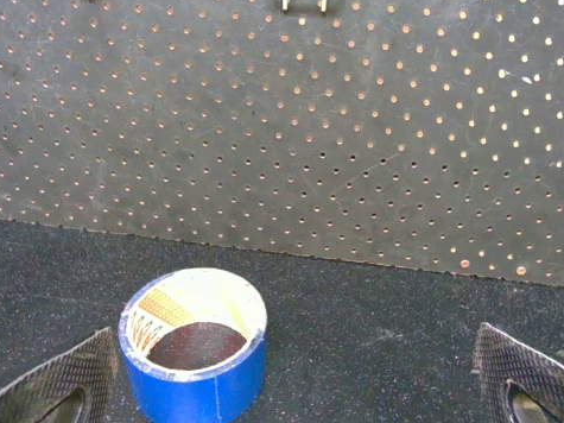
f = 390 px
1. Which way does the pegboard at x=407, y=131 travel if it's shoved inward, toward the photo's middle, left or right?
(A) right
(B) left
B
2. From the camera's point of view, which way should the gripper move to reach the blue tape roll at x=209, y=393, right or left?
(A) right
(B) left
B
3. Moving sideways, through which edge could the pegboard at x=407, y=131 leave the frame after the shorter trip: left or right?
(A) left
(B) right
B
